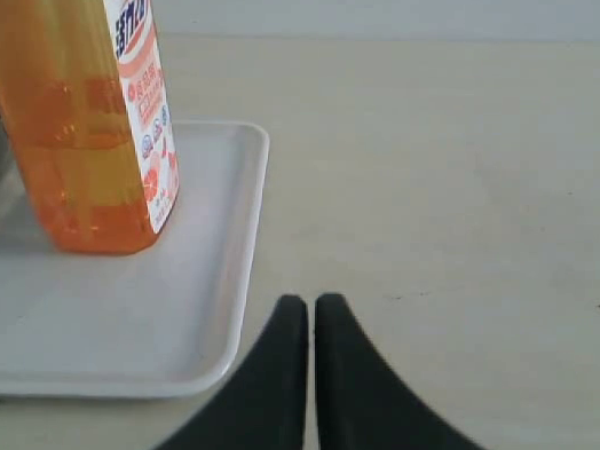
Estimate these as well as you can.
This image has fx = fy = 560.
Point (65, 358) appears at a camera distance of 32.1 cm.
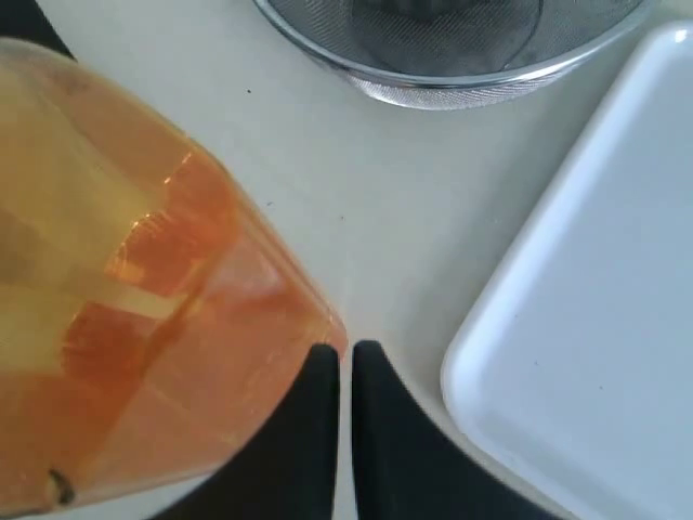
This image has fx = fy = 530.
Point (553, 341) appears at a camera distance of 24.7 cm.
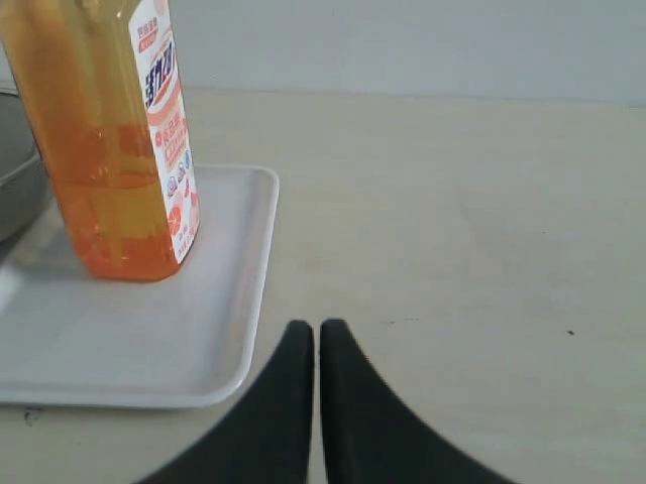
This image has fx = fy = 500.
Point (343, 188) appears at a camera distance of 48.7 cm.
